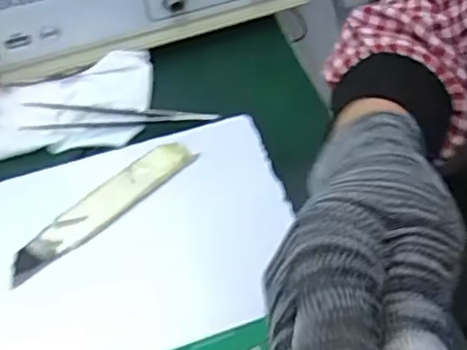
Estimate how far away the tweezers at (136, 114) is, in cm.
41.3
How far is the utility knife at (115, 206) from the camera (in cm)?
35.8
